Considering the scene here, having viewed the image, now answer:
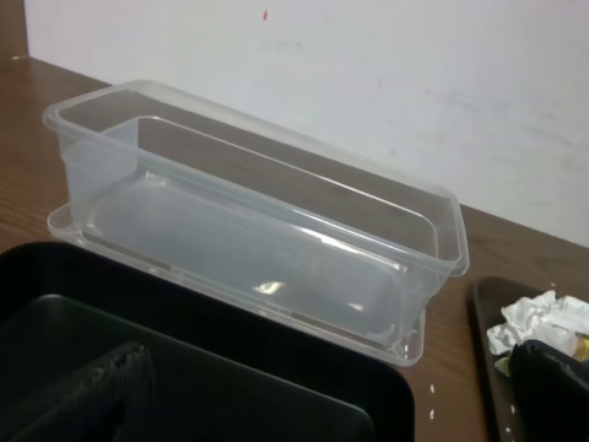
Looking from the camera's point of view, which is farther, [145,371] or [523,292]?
[523,292]

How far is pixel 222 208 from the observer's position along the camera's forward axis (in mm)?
309

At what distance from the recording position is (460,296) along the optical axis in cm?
40.6

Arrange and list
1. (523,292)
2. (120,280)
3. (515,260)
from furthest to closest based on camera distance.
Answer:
(515,260) > (523,292) > (120,280)

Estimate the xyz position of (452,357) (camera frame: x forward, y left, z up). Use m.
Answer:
(0.332, -0.136, -0.118)

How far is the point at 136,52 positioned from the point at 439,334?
0.562 meters

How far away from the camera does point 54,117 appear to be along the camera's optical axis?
311 millimetres

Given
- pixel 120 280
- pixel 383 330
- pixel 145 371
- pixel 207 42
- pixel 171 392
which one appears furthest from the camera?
pixel 207 42

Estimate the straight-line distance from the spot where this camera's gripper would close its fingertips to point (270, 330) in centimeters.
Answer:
17.6

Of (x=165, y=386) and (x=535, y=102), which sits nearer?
(x=165, y=386)

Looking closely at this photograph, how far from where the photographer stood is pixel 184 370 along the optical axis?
0.268 metres

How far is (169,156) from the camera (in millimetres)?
422

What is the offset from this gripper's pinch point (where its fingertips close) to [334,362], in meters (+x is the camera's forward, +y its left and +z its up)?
(0.167, -0.019, -0.060)

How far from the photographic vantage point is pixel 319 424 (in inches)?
10.09

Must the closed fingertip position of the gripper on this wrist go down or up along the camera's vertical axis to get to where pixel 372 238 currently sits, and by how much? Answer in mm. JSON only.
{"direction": "up", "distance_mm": 22}

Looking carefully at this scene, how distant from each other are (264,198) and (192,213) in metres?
0.074

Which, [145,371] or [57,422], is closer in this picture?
[57,422]

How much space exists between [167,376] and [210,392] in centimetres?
3.0

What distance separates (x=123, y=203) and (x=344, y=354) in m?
0.220

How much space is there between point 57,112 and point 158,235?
0.387 ft

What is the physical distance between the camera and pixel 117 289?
0.280m

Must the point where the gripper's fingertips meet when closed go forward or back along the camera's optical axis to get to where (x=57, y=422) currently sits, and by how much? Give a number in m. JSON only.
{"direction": "back", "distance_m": 0.024}

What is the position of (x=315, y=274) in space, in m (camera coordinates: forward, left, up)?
(0.313, -0.018, -0.042)

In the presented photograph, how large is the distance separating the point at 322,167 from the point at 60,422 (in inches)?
13.49

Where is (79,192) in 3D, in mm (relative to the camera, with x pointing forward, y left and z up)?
(348, 179, 24)

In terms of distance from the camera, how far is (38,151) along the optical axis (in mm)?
446

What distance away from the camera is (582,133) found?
512mm
